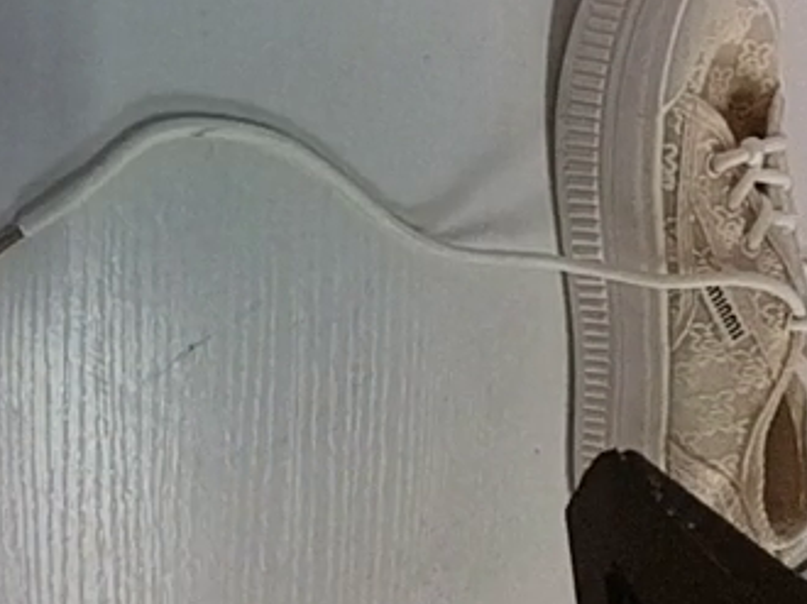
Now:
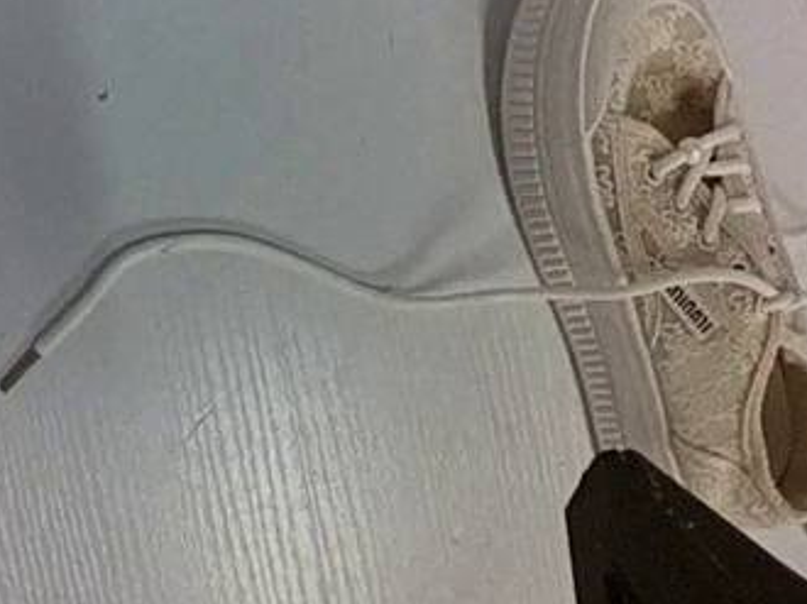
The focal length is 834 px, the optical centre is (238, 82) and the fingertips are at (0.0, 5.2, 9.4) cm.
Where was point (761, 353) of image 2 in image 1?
[781, 370]
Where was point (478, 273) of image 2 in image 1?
[507, 231]
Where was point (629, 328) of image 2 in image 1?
[655, 321]
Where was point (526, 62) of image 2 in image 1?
[609, 18]
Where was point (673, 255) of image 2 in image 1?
[719, 253]
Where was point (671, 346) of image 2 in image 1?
[696, 347]
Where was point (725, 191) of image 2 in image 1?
[771, 201]
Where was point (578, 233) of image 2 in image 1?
[626, 210]
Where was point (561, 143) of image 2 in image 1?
[633, 111]
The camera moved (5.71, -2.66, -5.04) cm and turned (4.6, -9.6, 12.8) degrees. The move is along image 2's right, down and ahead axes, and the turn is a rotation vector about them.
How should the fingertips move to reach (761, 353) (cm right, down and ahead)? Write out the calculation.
Same point in image 1: (781, 370)
Lens distortion: too large to triangulate
Depth by eye ≈ 23.9 cm
Right of the camera ≈ 18.1 cm
Down from the camera ≈ 9.4 cm
Offset = (right, down, depth) − fingertips = (18.1, 9.4, 23.9) − (0.0, 5.2, 9.4) = (18.1, 4.2, 14.5) cm
Between the fingers? no
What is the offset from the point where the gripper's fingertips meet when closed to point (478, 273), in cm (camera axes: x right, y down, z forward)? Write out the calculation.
Same point in image 1: (507, 231)
Lens distortion: small
With the camera's turn undone = (507, 231) rotated by (-4.6, 9.6, -12.8) degrees = (714, 229)
Shift in x = 714 − 478 = 236 px
Pixels from centre = 714 − 238 = 476 px
Depth = (focal length × move right − pixels from centre × move ahead) ÷ shift = (834 × 5.71 − 476 × (-5.04)) ÷ 236 = (4762.14 − (-2399.04)) ÷ 236 = 7161.18 ÷ 236 = 30.3 cm
Right of the camera ≈ 9.2 cm
Down from the camera ≈ 7.3 cm
Offset = (right, down, depth) − fingertips = (9.2, 7.3, 30.3) − (0.0, 5.2, 9.4) = (9.2, 2.1, 20.9) cm
Between the fingers? no
